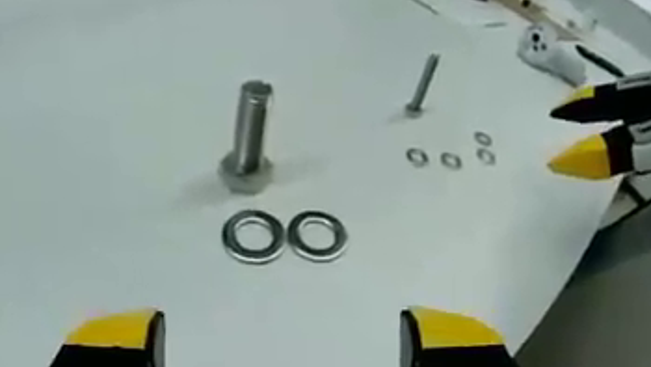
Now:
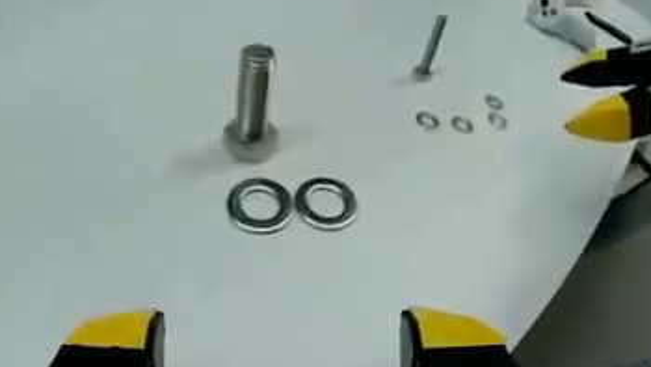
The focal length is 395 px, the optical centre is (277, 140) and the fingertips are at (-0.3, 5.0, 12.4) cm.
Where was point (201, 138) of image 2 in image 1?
[199, 169]
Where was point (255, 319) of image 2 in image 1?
[249, 344]
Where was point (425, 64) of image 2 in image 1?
[416, 101]
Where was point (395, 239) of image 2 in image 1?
[384, 271]
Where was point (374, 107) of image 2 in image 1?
[368, 143]
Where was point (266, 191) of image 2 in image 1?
[260, 222]
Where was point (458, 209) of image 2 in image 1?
[445, 243]
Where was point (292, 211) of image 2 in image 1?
[285, 243]
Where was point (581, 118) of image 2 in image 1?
[563, 156]
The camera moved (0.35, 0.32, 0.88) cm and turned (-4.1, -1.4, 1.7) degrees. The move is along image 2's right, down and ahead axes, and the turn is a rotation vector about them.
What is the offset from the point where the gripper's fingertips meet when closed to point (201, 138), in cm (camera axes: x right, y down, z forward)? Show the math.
In image 1: (199, 169)
Lens distortion: small
Without the rotation = (199, 169) rotated by (4.1, 1.4, -1.7) degrees = (210, 143)
Shift in x = 210 − 201 = 9 px, too small to triangulate
Depth by eye ≈ 24.7 cm
Right of the camera = (x − centre x) × depth / focal length = (201 − 277) × 24.7 / 395 = -4.8 cm
Down from the camera = (y − centre y) × depth / focal length = (138 − 140) × 24.7 / 395 = -0.1 cm
From the fingertips = (right, down, depth) − fingertips = (-4.8, -0.1, 24.7) − (-0.3, 5.0, 12.4) = (-4.5, -5.1, 12.3) cm
Between the fingers? no
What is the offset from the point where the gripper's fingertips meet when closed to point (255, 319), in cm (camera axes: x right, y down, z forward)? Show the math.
In image 1: (249, 344)
Lens distortion: too large to triangulate
Depth by eye ≈ 16.7 cm
Right of the camera ≈ -1.0 cm
Down from the camera ≈ 8.2 cm
From the fingertips = (right, down, depth) − fingertips = (-1.0, 8.2, 16.7) − (-0.3, 5.0, 12.4) = (-0.7, 3.2, 4.3) cm
Between the fingers? no
